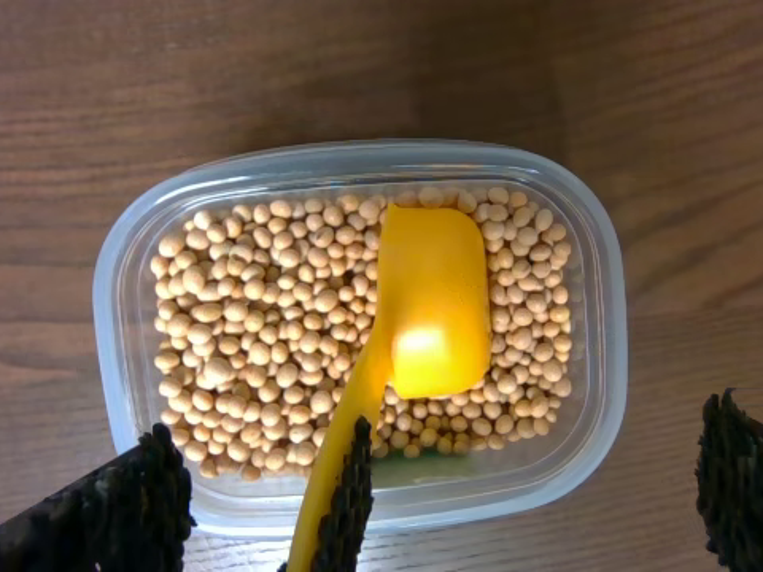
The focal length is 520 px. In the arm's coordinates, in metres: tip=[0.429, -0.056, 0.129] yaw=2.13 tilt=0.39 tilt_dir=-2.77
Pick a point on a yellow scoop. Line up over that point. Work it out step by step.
Yellow scoop: at (426, 347)
Where the gripper would land: (413, 389)
Gap right in the image ≈ 0.003 m
Gap up in the image ≈ 0.015 m
Image right, in the arm's axes = (cos(yaw), sin(yaw)) = (cos(2.13), sin(2.13)) = (-0.531, 0.848)
Image up, in the arm's axes = (-sin(yaw), cos(yaw)) = (-0.848, -0.531)
Move = gap right × image right + gap up × image up = 0.003 × (-0.531, 0.848) + 0.015 × (-0.848, -0.531) = (-0.014, -0.005) m
New position = tip + move = (0.429, -0.056) + (-0.014, -0.005) = (0.415, -0.061) m
Length of the move = √((-0.014)² + (-0.005)²) = 0.015 m
Lined up before the move (within 0.02 m)? 0.015 < 0.02, so yes
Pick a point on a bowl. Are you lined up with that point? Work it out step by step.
Bowl: at (437, 491)
Where the gripper would land: (413, 389)
Gap right in the image ≈ 0.009 m
Gap up in the image ≈ -0.035 m
Image right, in the arm's axes = (cos(yaw), sin(yaw)) = (cos(2.13), sin(2.13)) = (-0.531, 0.848)
Image up, in the arm's axes = (-sin(yaw), cos(yaw)) = (-0.848, -0.531)
Move = gap right × image right + gap up × image up = 0.009 × (-0.531, 0.848) + (-0.035) × (-0.848, -0.531) = (0.025, 0.026) m
New position = tip + move = (0.429, -0.056) + (0.025, 0.026) = (0.454, -0.030) m
Length of the move = √(0.025² + 0.026²) = 0.036 m
Lined up (within 0.02 m)? 0.036 ≥ 0.02, so no
